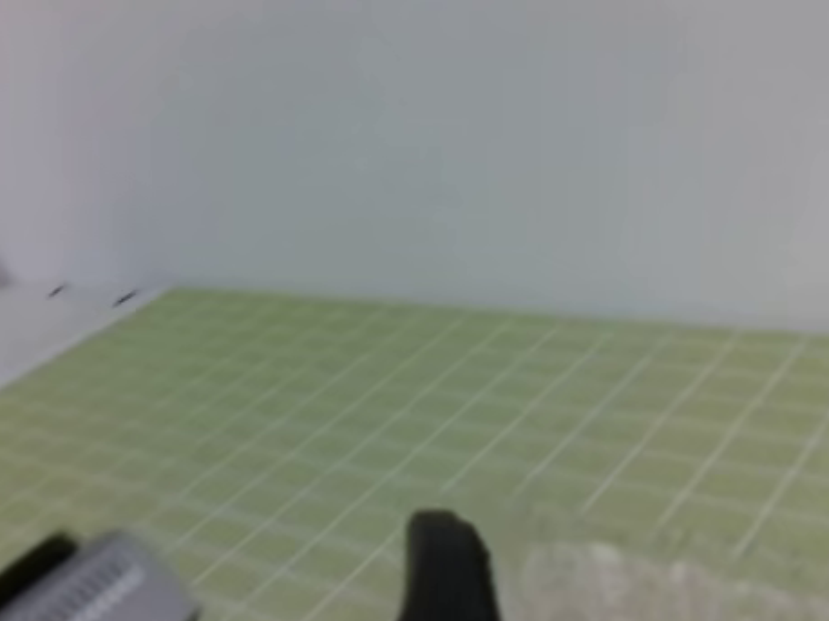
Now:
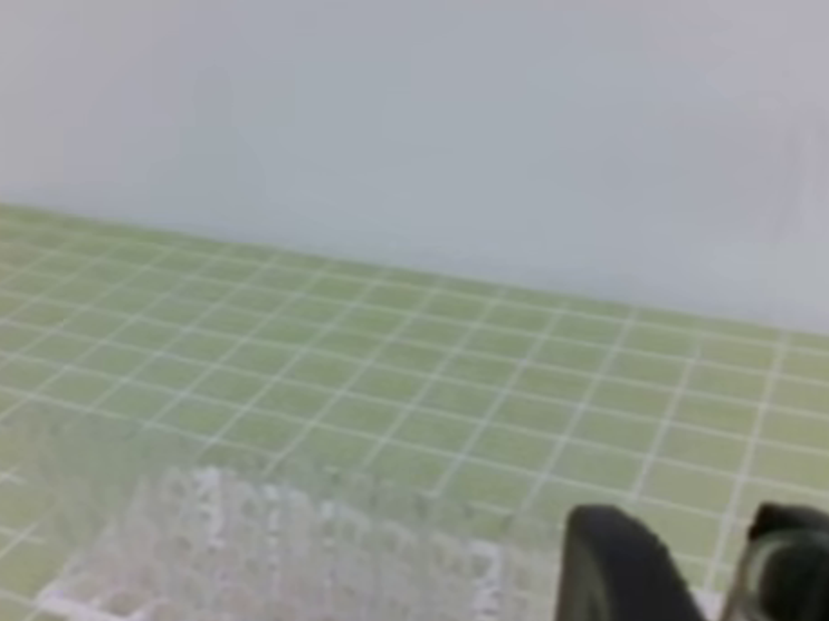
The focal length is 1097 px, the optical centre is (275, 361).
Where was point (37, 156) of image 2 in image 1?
[368, 250]
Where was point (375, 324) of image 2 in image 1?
[737, 389]
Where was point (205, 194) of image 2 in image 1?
[536, 270]
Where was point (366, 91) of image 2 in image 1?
[705, 151]
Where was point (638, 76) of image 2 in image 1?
out of view
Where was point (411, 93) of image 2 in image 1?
[756, 147]
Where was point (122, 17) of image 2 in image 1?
[446, 111]
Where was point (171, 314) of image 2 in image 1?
[514, 391]
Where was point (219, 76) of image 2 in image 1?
[546, 155]
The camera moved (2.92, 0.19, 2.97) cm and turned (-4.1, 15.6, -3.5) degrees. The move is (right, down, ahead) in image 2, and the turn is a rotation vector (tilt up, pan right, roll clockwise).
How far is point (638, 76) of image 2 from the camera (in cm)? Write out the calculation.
In image 1: out of view, so can't triangulate
Depth by eye ≈ 73.0 cm
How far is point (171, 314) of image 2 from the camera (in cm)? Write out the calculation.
In image 1: (514, 391)
Lens distortion: small
Without the rotation = (514, 391) rotated by (4.1, -15.6, 3.5) degrees = (212, 317)
Disparity in x = 212 − 171 = 41 px
Pixels from centre = 212 − 275 = -63 px
Depth = (focal length × move right − pixels from centre × move ahead) ÷ disparity = (1097 × 2.92 − (-63) × 2.97) ÷ 41 = (3203.24 − (-187.11)) ÷ 41 = 3390.35 ÷ 41 = 82.7 cm
